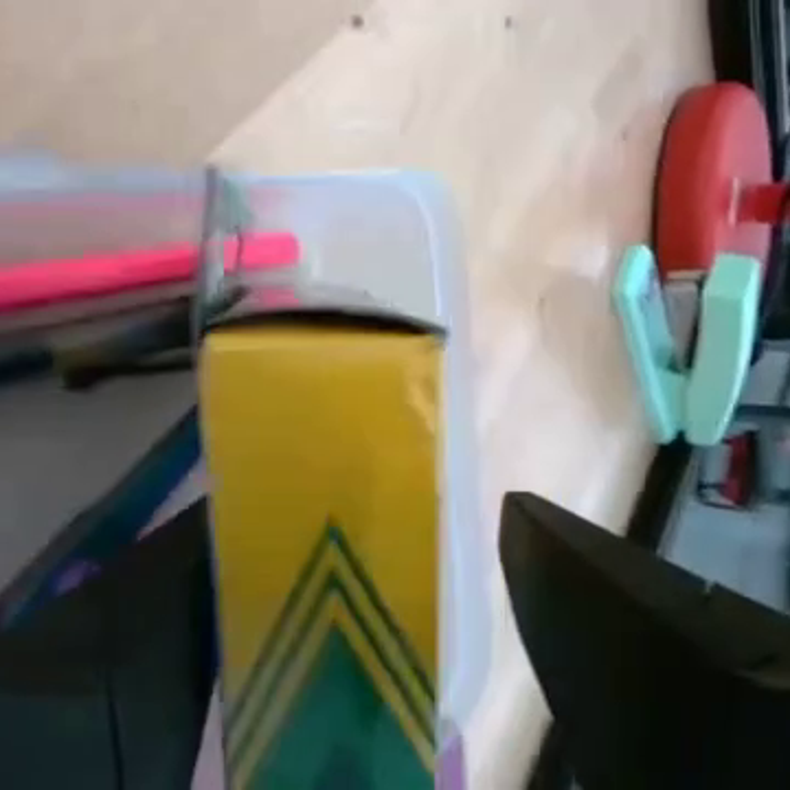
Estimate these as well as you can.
From the jaws, how far left or right is the mint-green stapler?
[A] left by 18.4 cm
[B] right by 18.4 cm
B

Does the TCP fall short of the mint-green stapler after 60 cm along its heading?
[A] No
[B] Yes
A

